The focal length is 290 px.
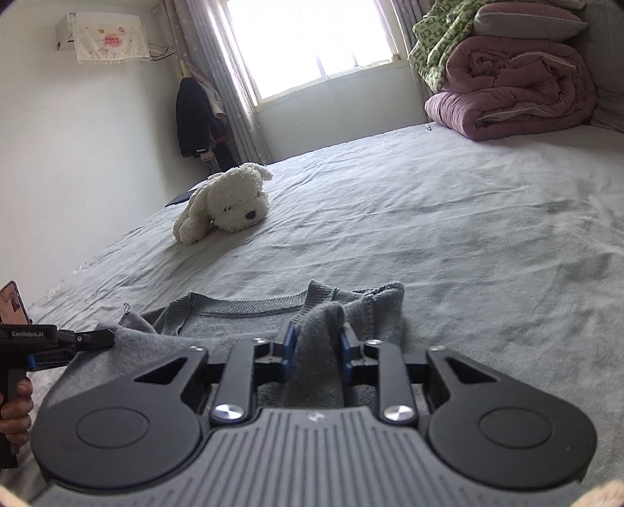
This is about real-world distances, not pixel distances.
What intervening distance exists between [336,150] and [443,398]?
1.223 m

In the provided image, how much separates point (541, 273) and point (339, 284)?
181mm

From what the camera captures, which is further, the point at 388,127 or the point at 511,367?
the point at 388,127

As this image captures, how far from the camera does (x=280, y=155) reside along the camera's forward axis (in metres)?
2.570

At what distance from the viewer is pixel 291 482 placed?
3.8 cm

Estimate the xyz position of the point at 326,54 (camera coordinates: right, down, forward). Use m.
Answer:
(0.112, -1.826, 2.128)

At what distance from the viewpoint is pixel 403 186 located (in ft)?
1.513

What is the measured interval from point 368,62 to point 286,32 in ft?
2.702

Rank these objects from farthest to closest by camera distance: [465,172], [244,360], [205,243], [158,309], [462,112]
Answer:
[462,112]
[205,243]
[465,172]
[158,309]
[244,360]

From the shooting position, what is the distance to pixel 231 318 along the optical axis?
269 millimetres

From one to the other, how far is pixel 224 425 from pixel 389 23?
2.634m

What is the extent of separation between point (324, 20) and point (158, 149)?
187.3cm

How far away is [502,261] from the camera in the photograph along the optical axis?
20.8 centimetres

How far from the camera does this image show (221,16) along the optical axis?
76.99 inches

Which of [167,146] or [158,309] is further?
[167,146]

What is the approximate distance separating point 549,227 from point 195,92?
9.037 ft

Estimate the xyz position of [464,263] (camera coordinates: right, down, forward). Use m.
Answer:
(0.131, 0.005, 0.228)

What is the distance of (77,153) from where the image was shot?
141.9 centimetres

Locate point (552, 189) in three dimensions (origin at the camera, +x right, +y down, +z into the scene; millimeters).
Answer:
(311, -89, 272)

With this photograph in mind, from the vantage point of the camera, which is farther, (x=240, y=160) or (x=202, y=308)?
(x=240, y=160)

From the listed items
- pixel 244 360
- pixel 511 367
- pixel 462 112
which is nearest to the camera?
pixel 244 360

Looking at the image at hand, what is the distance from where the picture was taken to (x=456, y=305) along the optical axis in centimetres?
18.8

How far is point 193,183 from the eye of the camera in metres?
2.484
